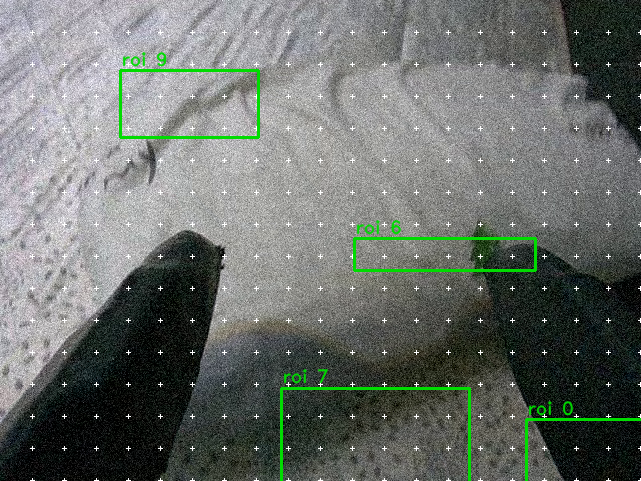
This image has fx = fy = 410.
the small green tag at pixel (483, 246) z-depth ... 32cm
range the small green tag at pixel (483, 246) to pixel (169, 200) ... 24cm
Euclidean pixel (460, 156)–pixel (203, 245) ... 29cm
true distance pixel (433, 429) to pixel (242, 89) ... 35cm
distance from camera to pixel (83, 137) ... 48cm
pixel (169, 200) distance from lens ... 29cm
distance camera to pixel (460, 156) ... 34cm
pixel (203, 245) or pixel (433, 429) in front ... pixel (203, 245)
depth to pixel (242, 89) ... 35cm
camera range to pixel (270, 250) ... 28cm
